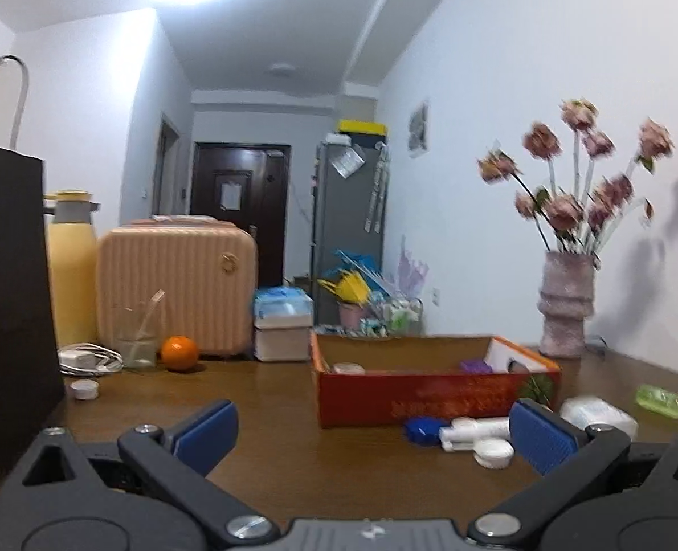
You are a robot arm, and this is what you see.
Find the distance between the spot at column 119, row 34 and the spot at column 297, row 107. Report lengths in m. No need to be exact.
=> 2.5m
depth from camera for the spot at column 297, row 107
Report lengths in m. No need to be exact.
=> 4.8m
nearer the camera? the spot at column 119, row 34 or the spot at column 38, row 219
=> the spot at column 38, row 219
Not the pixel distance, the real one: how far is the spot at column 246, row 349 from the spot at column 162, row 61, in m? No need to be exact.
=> 3.4m
